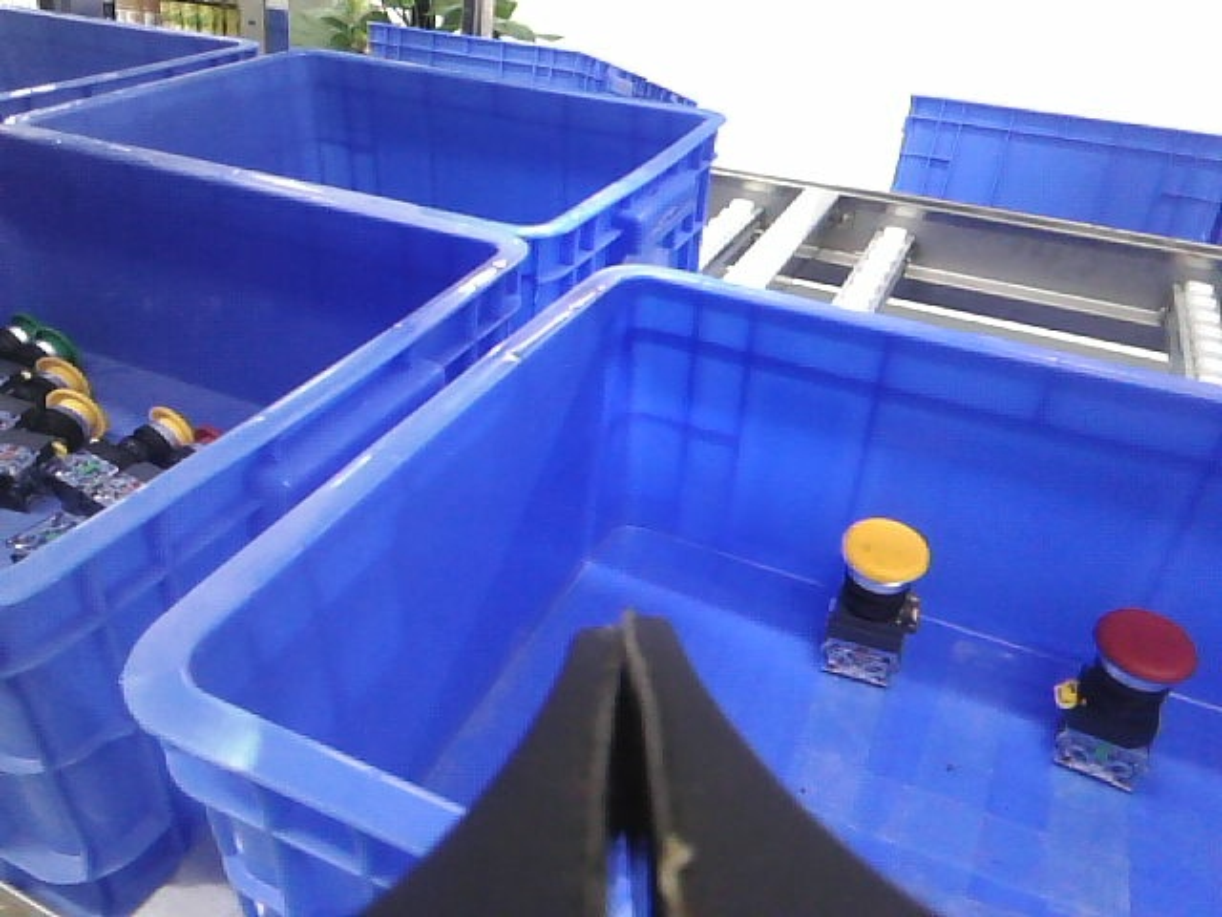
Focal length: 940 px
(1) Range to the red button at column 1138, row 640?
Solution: 38.8 cm
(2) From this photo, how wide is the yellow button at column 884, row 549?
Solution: 3.8 cm
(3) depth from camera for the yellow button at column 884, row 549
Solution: 42.4 cm
